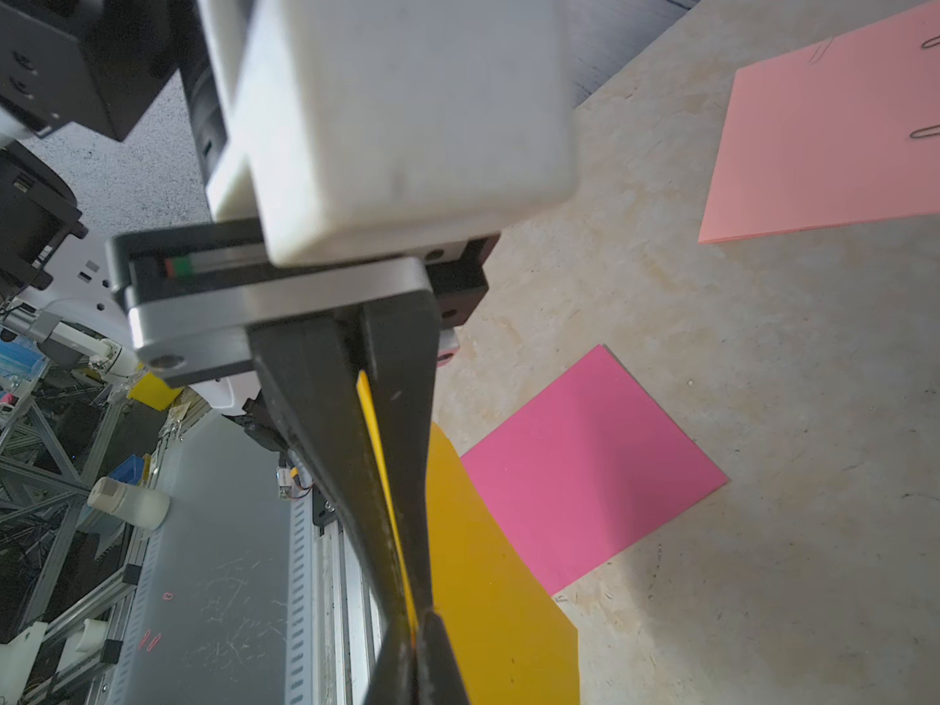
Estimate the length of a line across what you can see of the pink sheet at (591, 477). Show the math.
Real size: about 13.9 cm
Opposite edges: (532, 399), (639, 539)
Apparent size = sqrt((639 - 532)^2 + (539 - 399)^2) = 176 px
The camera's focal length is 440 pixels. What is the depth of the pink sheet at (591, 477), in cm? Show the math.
Depth = focal length * real size / apparent size = 440 * 13.9 / 176 = 34.8 cm
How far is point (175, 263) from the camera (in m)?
0.10
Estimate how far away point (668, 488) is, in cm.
30.9
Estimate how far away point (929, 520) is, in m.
0.23
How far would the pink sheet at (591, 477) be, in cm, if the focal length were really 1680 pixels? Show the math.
Depth = focal length * real size / apparent size = 1680 * 13.9 / 176 = 132.7 cm
